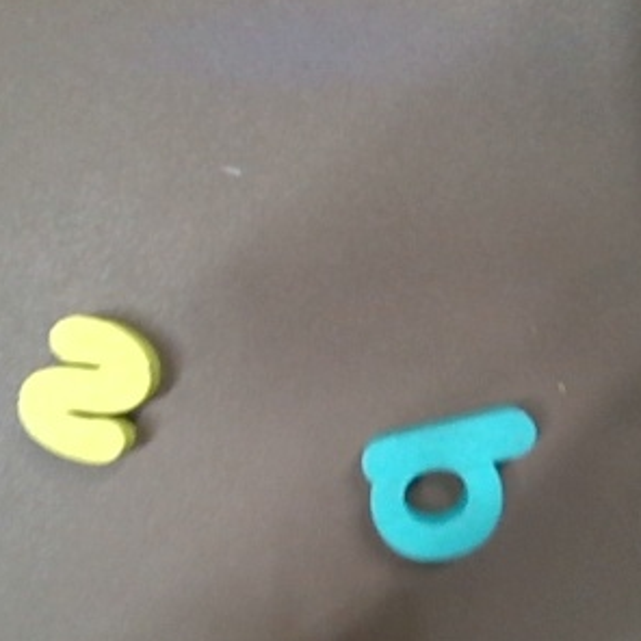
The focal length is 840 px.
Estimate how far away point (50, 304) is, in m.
0.150
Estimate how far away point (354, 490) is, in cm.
15.8
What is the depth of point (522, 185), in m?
0.152
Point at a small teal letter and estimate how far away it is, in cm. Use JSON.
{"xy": [468, 447], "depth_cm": 15.0}
